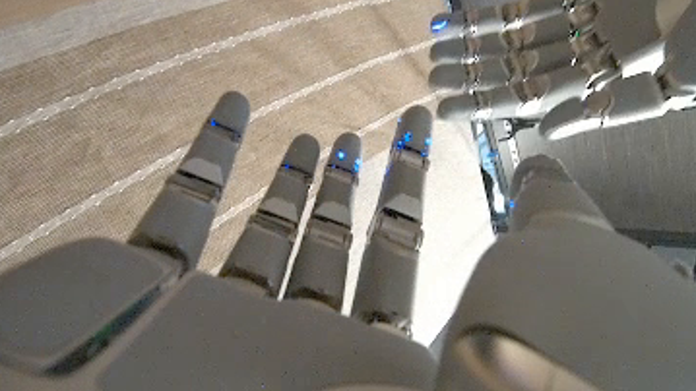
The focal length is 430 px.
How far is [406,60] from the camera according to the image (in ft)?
3.093

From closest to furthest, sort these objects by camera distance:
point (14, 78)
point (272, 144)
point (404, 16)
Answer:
1. point (14, 78)
2. point (272, 144)
3. point (404, 16)

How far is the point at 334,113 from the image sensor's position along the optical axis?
0.810 meters

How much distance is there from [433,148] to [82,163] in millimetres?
697

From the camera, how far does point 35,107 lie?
20.46 inches

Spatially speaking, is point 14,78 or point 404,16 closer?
point 14,78

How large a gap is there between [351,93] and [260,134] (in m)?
0.216

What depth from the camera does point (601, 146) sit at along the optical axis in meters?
1.916

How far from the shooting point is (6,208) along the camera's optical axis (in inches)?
19.80

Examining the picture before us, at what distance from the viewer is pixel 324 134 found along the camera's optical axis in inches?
31.34

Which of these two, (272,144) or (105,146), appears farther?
(272,144)

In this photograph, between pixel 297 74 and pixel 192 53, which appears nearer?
pixel 192 53

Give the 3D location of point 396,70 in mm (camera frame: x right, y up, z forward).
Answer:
(107, 248, 923)

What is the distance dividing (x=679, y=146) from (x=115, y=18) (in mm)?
2028

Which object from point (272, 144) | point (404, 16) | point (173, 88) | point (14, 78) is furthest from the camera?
point (404, 16)

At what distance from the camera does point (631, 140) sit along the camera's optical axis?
5.989 feet

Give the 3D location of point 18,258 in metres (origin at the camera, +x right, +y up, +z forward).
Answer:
(-0.375, -0.067, 0.509)

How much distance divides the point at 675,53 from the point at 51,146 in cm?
60.7

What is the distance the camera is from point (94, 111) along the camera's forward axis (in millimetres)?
558

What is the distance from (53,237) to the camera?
0.531 metres

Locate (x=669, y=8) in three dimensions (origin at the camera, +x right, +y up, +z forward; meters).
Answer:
(0.180, 0.097, 0.233)

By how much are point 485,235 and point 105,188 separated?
0.902 m

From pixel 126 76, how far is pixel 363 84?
0.430 m
